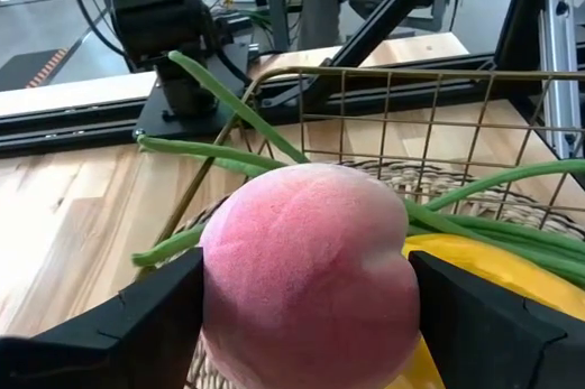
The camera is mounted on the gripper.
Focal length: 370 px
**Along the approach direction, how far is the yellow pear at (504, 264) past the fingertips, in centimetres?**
8.8 centimetres

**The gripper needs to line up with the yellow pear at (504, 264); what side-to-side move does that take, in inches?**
Right: 4.6 inches

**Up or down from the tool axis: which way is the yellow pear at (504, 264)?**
Down

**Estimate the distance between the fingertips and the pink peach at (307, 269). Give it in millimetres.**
27 millimetres

